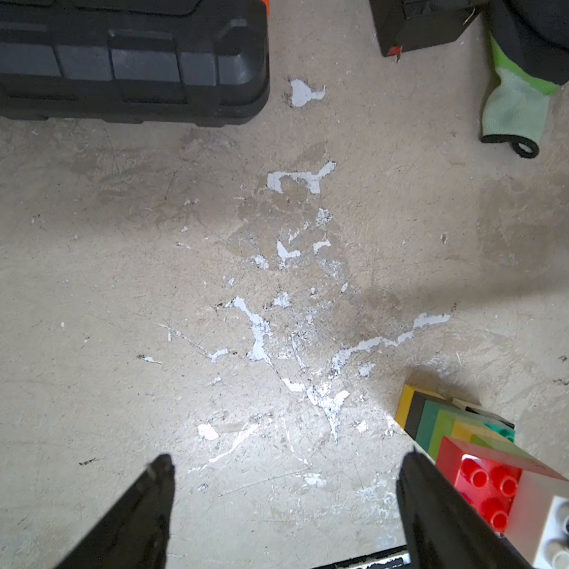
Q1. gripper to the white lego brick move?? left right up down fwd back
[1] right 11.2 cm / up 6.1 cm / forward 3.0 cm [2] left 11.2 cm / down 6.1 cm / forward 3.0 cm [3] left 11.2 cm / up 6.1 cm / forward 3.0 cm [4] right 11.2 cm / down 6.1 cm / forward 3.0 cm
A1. 4

